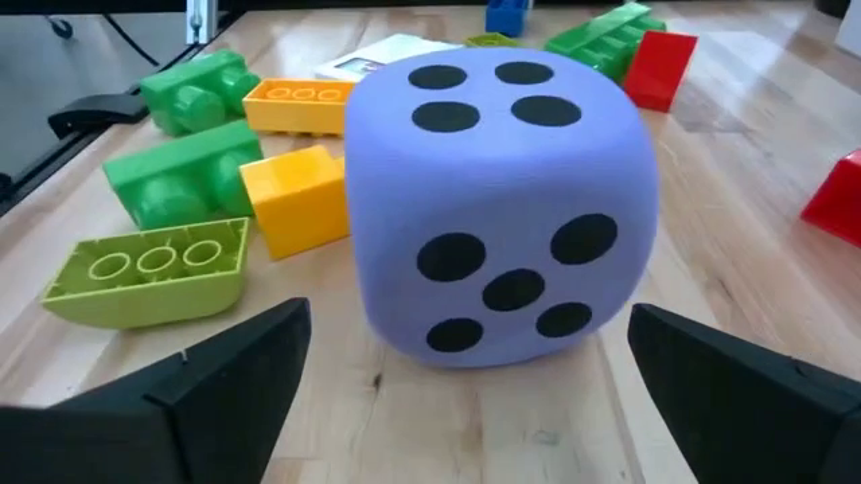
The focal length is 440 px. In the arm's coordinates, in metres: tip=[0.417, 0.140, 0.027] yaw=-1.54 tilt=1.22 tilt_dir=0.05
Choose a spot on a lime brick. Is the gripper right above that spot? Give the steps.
Lime brick: at (148, 280)
Spot straight below the gripper: (474, 318)
Gap right in the picture ≈ -0.113 m
Gap up in the picture ≈ 0.038 m
Picture right, in the arm's axes = (cos(yaw), sin(yaw)) = (cos(-1.54), sin(-1.54)) = (0.031, -1.000)
Picture up, in the arm's axes = (-sin(yaw), cos(yaw)) = (1.000, 0.031)
Move = gap right · picture right + gap up · picture up = -0.113 · (0.031, -1.000) + 0.038 · (1.000, 0.031) = (0.034, 0.114) m
Target = tip + move = (0.417, 0.140) + (0.034, 0.114) = (0.451, 0.254) m
Distance to move = √(0.034² + 0.114²) = 0.119 m
Lined up (within 0.02 m)? 0.119 ≥ 0.02, so no
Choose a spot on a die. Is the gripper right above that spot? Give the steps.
Die: at (501, 209)
Spot straight below the gripper: (474, 318)
Gap right in the picture ≈ 0.006 m
Gap up in the picture ≈ 0.005 m
Picture right, in the arm's axes = (cos(yaw), sin(yaw)) = (cos(-1.54), sin(-1.54)) = (0.031, -1.000)
Picture up, in the arm's axes = (-sin(yaw), cos(yaw)) = (1.000, 0.031)
Move = gap right · picture right + gap up · picture up = 0.006 · (0.031, -1.000) + 0.005 · (1.000, 0.031) = (0.005, -0.006) m
Target = tip + move = (0.417, 0.140) + (0.005, -0.006) = (0.422, 0.134) m
Distance to move = √(0.005² + (-0.006)²) = 0.008 m
Lined up (within 0.02 m)? 0.008 < 0.02, so yes
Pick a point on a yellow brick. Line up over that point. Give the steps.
Yellow brick: at (299, 199)
Spot straight below the gripper: (474, 318)
Gap right in the picture ≈ -0.063 m
Gap up in the picture ≈ 0.070 m
Picture right, in the arm's axes = (cos(yaw), sin(yaw)) = (cos(-1.54), sin(-1.54)) = (0.031, -1.000)
Picture up, in the arm's axes = (-sin(yaw), cos(yaw)) = (1.000, 0.031)
Move = gap right · picture right + gap up · picture up = -0.063 · (0.031, -1.000) + 0.070 · (1.000, 0.031) = (0.068, 0.065) m
Target = tip + move = (0.417, 0.140) + (0.068, 0.065) = (0.485, 0.205) m
Distance to move = √(0.068² + 0.065²) = 0.094 m
Lined up to begin with (within 0.02 m)? 0.094 ≥ 0.02, so no
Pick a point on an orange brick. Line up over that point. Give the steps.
Orange brick: at (299, 98)
Spot straight below the gripper: (474, 318)
Gap right in the picture ≈ -0.089 m
Gap up in the picture ≈ 0.179 m
Picture right, in the arm's axes = (cos(yaw), sin(yaw)) = (cos(-1.54), sin(-1.54)) = (0.031, -1.000)
Picture up, in the arm's axes = (-sin(yaw), cos(yaw)) = (1.000, 0.031)
Move = gap right · picture right + gap up · picture up = -0.089 · (0.031, -1.000) + 0.179 · (1.000, 0.031) = (0.176, 0.095) m
Target = tip + move = (0.417, 0.140) + (0.176, 0.095) = (0.593, 0.235) m
Distance to move = √(0.176² + 0.095²) = 0.200 m
Lined up to begin with (within 0.02 m)? 0.200 ≥ 0.02, so no
